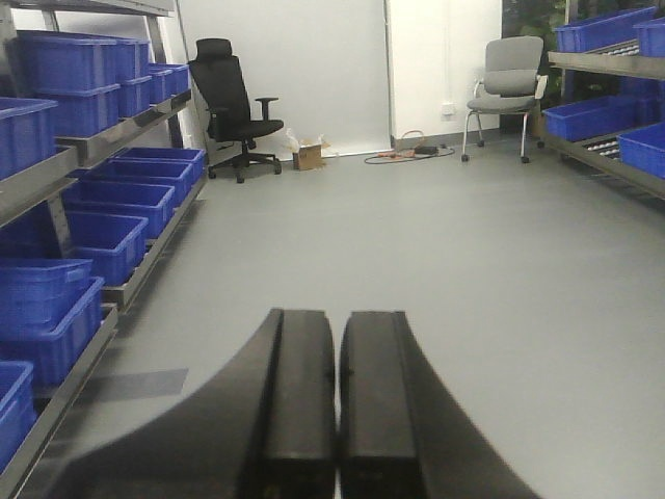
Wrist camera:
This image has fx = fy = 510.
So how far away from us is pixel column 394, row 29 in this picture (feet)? The camera is 13.6 feet from pixel column 394, row 29.
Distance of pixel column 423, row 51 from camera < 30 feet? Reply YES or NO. YES
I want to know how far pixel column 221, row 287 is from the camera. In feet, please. About 7.7 feet.
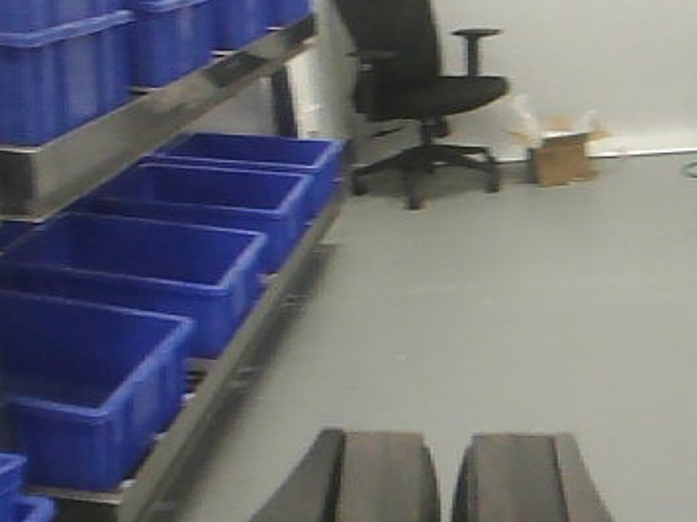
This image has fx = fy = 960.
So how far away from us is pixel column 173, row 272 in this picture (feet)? The camera is 7.2 feet from pixel column 173, row 272.
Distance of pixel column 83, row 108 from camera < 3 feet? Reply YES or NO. NO
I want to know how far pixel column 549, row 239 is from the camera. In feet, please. About 10.6 feet.
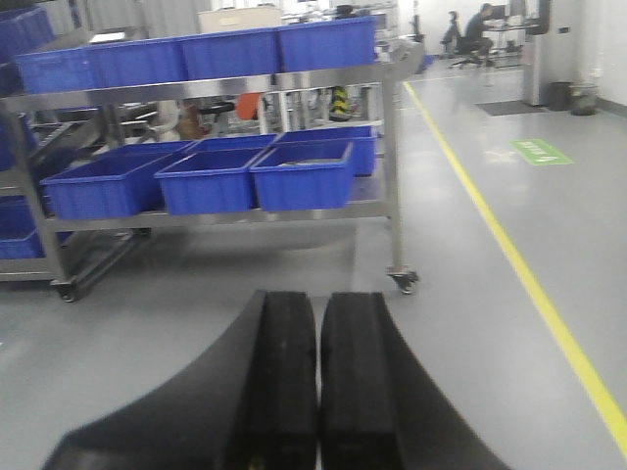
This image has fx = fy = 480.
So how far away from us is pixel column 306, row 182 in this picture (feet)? The camera is 5.8 feet from pixel column 306, row 182.
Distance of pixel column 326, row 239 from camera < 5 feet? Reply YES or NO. NO
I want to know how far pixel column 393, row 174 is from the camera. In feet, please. About 5.8 feet.
